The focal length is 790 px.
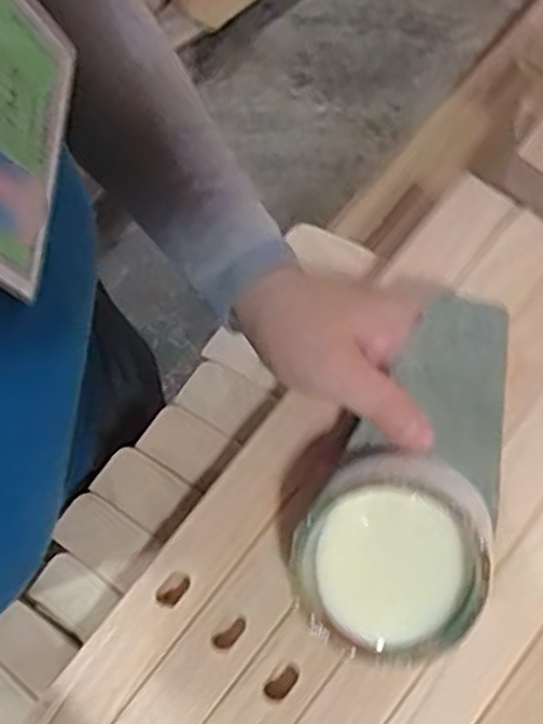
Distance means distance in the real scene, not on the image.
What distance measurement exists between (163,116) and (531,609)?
288 millimetres

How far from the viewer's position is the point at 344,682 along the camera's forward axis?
0.347 m

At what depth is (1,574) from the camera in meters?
0.289

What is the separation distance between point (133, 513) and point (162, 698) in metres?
0.113

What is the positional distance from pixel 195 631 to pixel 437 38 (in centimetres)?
159.5

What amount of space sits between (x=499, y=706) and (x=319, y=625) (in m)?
0.102

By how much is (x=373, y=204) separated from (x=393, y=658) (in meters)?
0.426

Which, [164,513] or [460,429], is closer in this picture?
[460,429]

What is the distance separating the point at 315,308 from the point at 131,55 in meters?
0.153

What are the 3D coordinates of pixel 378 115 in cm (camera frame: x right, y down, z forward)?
(21.1, -46.3, 163.8)

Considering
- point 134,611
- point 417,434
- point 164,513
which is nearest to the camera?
point 417,434

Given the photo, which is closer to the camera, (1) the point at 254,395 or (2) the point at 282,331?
(2) the point at 282,331

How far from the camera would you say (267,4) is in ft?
5.937

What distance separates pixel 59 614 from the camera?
41.6cm

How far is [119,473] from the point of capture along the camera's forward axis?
449 mm

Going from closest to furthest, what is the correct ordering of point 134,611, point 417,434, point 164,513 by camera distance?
point 417,434, point 134,611, point 164,513

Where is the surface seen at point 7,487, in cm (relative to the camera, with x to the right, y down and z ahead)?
(-9.8, 4.8, 29.5)

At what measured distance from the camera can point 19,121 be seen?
0.295 m

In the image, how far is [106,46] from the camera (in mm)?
403

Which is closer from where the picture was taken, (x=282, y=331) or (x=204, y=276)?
(x=282, y=331)

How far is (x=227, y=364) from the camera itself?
473 mm

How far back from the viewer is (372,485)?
1.005ft

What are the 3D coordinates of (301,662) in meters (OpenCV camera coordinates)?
(0.014, 0.141, 0.353)
